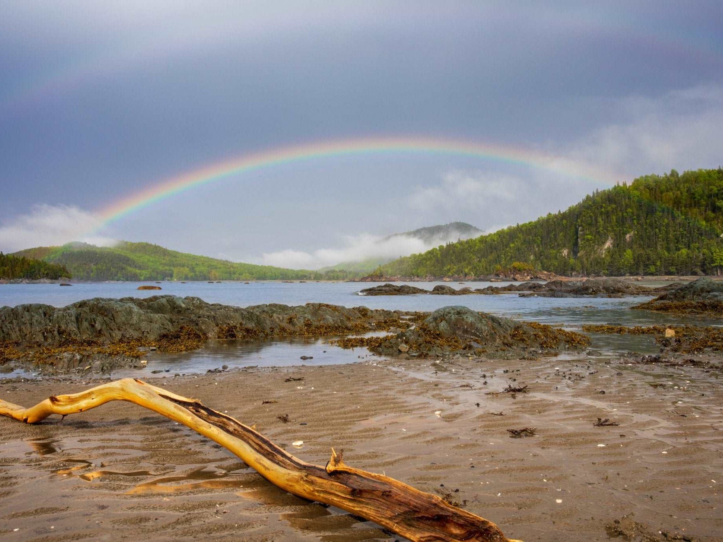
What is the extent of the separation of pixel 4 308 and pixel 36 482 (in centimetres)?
1988

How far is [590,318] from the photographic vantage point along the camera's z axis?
29.6 metres

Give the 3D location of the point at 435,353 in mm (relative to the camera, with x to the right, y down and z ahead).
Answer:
(2429, 2748, 14998)

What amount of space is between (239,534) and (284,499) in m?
0.74

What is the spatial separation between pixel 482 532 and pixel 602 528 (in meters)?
1.28

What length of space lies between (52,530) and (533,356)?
521 inches

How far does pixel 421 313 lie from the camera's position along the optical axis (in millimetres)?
34948

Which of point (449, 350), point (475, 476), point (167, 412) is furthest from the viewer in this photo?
point (449, 350)

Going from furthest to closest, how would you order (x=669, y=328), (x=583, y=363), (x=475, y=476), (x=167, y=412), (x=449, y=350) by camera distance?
1. (x=669, y=328)
2. (x=449, y=350)
3. (x=583, y=363)
4. (x=167, y=412)
5. (x=475, y=476)

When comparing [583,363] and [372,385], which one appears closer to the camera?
[372,385]

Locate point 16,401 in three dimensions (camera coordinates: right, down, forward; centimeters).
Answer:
(-676, 257, 875)

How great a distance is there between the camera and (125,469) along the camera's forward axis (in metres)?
5.28

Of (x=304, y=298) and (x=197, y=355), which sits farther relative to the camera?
(x=304, y=298)

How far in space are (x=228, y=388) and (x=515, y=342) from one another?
33.9 ft

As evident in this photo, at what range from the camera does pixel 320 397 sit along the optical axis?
30.2 feet

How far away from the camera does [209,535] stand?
12.6 ft

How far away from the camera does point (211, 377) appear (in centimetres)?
1181

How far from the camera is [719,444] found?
238 inches

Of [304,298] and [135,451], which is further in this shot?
[304,298]

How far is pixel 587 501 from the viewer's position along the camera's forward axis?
14.8ft

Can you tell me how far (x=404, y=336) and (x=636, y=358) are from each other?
7.19m

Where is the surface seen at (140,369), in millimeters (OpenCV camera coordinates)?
(-6443, 2889, 13064)

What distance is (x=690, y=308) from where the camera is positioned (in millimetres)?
32156
